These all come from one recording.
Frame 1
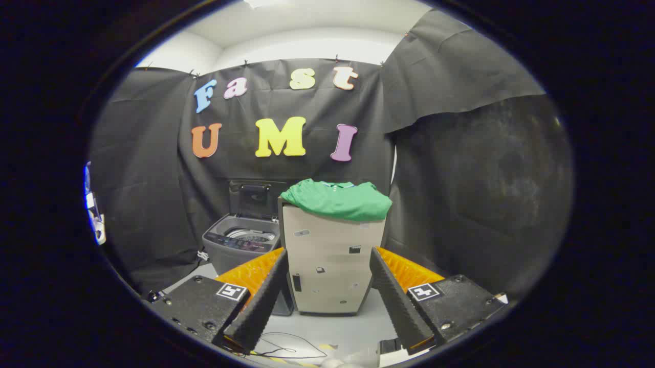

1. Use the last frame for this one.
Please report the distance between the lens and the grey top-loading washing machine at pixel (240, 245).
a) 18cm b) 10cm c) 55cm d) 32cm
c
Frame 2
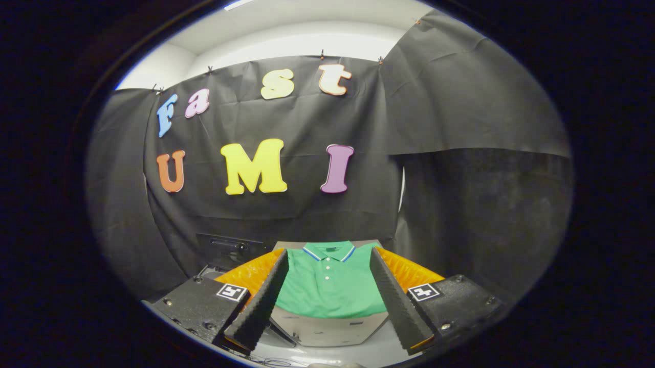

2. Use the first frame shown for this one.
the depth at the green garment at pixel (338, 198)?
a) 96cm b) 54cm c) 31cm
b
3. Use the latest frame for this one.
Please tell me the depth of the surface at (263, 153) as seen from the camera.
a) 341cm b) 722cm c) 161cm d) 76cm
d
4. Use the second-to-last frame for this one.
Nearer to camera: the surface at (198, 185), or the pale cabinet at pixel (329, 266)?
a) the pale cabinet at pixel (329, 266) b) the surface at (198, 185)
a
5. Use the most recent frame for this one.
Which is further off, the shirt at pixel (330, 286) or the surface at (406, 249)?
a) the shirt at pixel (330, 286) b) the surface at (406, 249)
b
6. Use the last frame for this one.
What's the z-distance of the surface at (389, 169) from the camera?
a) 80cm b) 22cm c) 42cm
a
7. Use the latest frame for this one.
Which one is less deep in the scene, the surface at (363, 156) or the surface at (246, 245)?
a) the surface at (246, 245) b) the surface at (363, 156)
a
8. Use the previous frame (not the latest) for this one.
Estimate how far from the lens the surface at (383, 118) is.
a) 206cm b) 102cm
b
